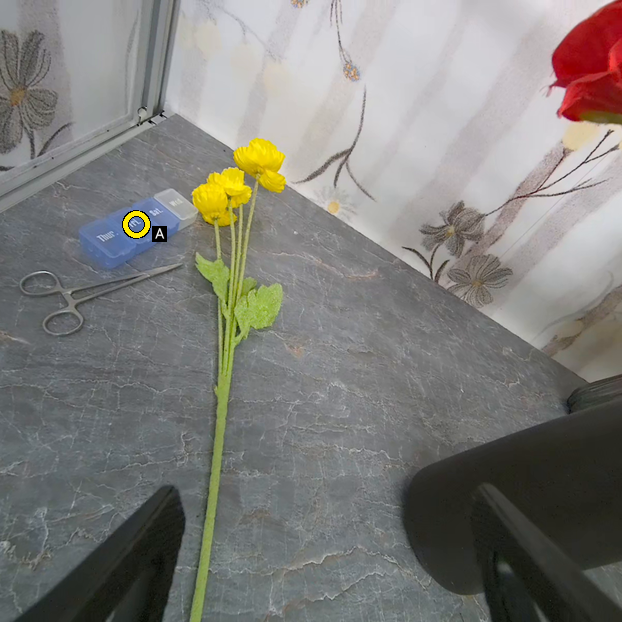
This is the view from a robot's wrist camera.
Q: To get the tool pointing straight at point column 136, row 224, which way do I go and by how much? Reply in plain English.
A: To center point column 136, row 224 on the tool axis, the gripper moves 17.5 cm to the left and 0.6 cm up.
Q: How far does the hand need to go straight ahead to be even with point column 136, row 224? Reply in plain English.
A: Looking down the gripper's axis, the fingertips are behind point column 136, row 224 by 26.2 cm.
